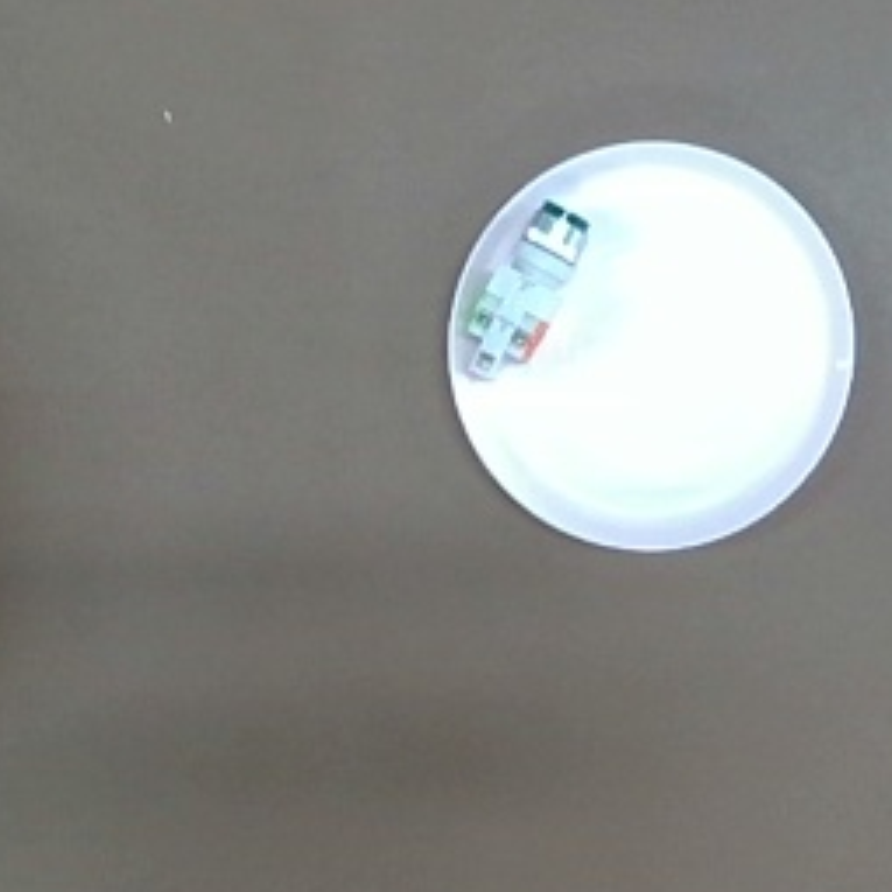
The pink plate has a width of 7 inches.
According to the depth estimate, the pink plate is 25 inches from the camera.
